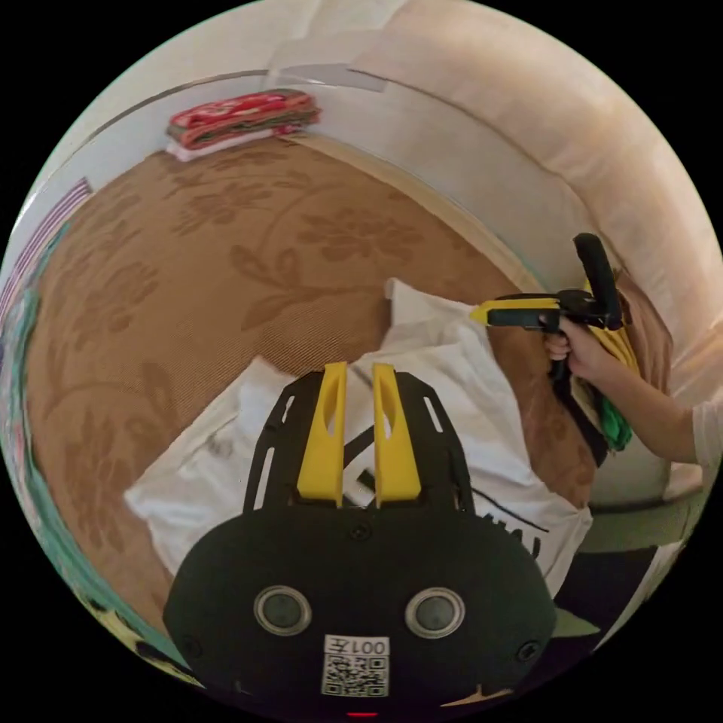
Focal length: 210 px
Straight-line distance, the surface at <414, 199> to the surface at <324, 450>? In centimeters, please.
~56.4 centimeters

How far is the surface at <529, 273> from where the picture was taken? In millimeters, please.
~445 millimeters

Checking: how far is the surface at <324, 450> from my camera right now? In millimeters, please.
~75 millimeters

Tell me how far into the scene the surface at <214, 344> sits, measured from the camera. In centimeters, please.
~21.0 centimeters

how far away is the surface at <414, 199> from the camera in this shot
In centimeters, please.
~40.9 centimeters

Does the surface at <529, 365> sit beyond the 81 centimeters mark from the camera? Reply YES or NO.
NO

